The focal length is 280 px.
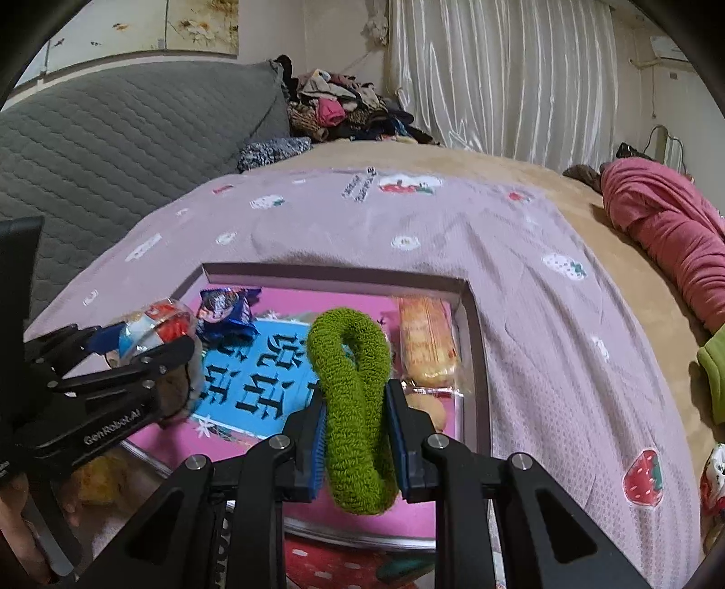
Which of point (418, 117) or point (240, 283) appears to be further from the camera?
point (418, 117)

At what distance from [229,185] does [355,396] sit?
74.4 cm

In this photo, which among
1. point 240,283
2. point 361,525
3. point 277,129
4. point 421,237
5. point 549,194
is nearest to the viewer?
point 361,525

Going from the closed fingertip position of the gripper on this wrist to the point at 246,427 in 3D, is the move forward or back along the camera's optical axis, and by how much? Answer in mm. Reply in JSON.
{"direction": "forward", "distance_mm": 50}

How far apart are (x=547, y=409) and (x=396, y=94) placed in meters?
2.426

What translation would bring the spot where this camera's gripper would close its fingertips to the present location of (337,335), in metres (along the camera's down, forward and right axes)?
(-0.028, -0.007, -0.011)

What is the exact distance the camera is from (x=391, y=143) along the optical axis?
119.0 centimetres

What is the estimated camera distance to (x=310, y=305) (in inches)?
10.82

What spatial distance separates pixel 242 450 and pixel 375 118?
1782 mm

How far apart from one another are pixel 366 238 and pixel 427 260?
0.295 ft

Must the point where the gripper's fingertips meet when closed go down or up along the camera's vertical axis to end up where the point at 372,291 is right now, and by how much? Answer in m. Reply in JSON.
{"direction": "up", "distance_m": 0.062}

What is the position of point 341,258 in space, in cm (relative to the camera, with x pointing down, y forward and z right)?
(-6.9, 32.0, -2.1)

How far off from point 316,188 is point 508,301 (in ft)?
1.501

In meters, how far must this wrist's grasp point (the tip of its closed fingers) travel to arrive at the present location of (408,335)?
0.091

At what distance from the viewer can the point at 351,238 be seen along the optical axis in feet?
1.172

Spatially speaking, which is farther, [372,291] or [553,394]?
[372,291]

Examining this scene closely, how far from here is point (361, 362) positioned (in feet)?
0.392

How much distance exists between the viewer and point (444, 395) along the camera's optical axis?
7.01 inches

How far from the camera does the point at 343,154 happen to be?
0.956m

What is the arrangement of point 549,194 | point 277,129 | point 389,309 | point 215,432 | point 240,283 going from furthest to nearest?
point 277,129, point 549,194, point 240,283, point 389,309, point 215,432

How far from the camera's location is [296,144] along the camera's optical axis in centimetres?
107.8

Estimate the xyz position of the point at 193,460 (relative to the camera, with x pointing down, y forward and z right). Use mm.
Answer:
(41, 62, -48)

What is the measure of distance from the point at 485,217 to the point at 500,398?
338 millimetres

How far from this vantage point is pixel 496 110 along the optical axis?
1590 mm

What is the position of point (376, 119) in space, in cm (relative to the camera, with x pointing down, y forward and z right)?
(-119.7, 137.6, 9.9)

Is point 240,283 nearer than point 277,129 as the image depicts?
Yes

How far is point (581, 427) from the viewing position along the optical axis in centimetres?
15.3
